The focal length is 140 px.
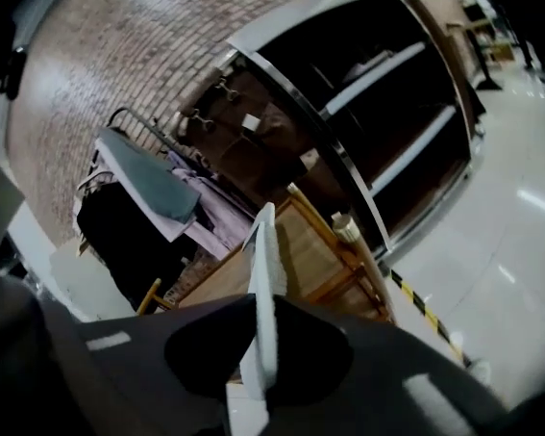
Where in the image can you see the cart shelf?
[313,252]

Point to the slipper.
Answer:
(263,283)

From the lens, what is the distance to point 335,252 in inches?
6.78

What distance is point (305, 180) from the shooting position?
411 mm

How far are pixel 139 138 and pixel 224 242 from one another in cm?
84.9

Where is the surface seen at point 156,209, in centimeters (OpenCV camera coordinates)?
(-35.1, -2.8, 36.6)

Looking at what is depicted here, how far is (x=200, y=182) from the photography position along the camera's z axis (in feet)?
1.655

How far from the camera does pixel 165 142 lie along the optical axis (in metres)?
0.498

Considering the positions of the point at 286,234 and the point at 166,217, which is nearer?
the point at 286,234

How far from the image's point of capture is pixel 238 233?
0.508 meters

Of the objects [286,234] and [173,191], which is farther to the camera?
[173,191]

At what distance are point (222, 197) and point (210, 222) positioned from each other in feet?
0.411

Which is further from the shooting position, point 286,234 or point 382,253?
point 382,253

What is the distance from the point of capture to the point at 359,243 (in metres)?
0.144

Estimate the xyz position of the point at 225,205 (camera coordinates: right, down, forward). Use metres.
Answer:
(-0.171, -0.046, 0.511)

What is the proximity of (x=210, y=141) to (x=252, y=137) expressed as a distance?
0.139m

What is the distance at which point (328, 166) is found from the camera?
0.403 m

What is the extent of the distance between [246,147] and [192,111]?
179mm

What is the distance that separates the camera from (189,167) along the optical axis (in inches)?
21.03
